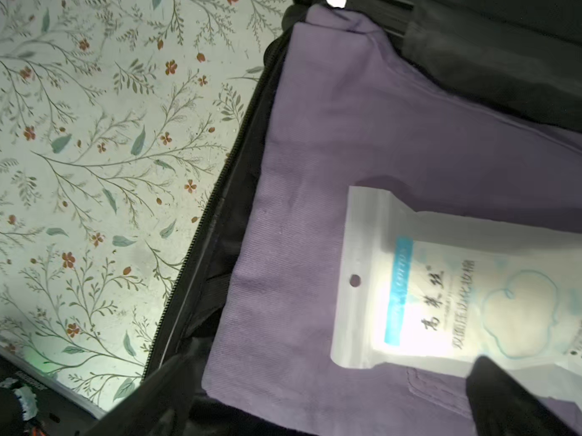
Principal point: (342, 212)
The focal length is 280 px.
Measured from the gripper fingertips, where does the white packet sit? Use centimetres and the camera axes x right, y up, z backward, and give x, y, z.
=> (8.8, 0.5, -6.3)
